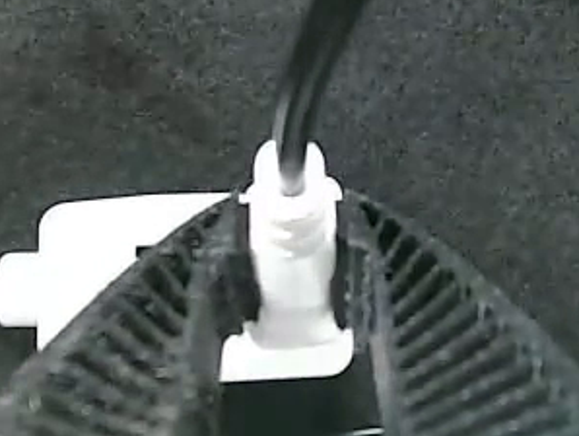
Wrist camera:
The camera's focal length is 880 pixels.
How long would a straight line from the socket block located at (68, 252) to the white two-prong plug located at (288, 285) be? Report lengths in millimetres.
34 mm

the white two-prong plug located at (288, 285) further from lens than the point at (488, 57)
no

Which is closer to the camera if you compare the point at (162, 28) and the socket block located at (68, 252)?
the socket block located at (68, 252)

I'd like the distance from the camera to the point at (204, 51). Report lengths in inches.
6.7 in

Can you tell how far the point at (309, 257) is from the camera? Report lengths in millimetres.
122 mm

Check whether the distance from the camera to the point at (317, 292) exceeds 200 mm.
no

